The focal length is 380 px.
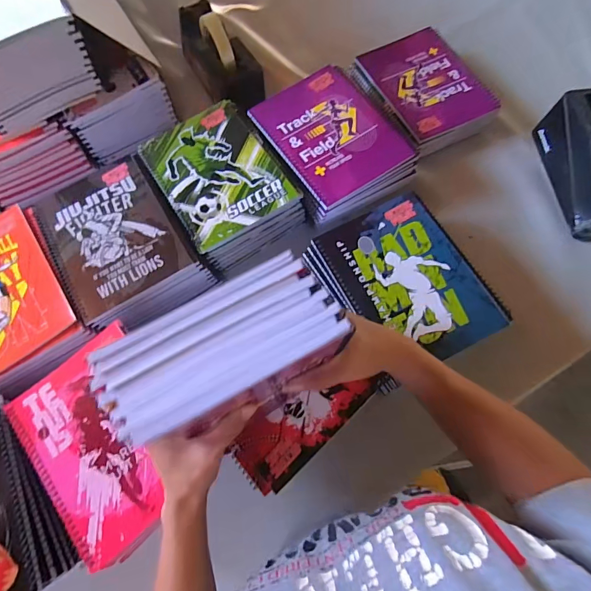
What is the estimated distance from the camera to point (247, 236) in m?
0.529

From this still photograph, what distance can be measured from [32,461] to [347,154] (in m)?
0.520

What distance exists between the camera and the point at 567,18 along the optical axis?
0.701m

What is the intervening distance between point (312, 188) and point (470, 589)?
417 mm

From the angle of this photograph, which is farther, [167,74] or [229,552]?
[167,74]

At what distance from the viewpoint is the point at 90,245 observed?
470mm

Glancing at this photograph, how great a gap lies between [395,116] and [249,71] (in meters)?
0.240

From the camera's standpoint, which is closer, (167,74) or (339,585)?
(339,585)

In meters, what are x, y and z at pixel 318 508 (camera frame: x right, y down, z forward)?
(0.027, 0.270, 0.508)

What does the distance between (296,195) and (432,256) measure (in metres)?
0.188

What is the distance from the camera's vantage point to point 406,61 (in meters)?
0.608

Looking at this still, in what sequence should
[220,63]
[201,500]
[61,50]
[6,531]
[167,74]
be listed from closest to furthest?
[201,500] → [6,531] → [61,50] → [220,63] → [167,74]

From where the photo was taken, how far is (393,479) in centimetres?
63.7

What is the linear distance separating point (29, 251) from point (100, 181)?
0.423ft

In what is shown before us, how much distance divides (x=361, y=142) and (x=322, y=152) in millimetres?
55

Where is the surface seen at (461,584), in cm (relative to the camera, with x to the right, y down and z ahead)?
(8.7, 15.2, 21.8)

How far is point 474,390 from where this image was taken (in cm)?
34.9

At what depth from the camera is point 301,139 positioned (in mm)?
521

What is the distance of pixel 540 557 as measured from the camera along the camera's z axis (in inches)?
9.14

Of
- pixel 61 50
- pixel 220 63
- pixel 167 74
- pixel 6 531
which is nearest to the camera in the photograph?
pixel 6 531

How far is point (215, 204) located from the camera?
49.1cm

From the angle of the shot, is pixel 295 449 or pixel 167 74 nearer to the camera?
pixel 295 449

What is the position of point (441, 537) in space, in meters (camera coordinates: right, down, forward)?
(0.088, 0.148, 0.252)
